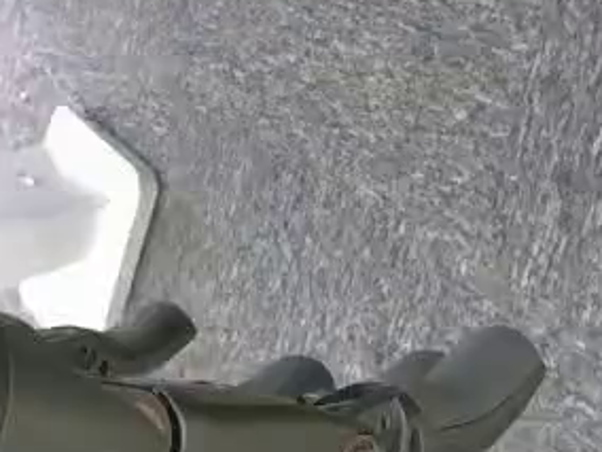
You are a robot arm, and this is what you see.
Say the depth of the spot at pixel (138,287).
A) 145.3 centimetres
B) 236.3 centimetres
A
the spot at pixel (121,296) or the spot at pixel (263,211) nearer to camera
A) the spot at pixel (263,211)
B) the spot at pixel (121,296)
A
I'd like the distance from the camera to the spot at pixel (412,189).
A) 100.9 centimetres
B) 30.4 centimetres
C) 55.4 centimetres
A
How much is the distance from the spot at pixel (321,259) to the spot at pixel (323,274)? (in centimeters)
1.8 centimetres
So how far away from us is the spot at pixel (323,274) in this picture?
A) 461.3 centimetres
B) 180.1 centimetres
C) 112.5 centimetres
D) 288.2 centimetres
C
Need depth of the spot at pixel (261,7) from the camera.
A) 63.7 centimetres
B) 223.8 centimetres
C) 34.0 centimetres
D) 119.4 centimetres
D
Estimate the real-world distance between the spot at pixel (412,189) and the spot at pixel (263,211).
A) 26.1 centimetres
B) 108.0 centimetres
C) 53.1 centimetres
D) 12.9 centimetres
A
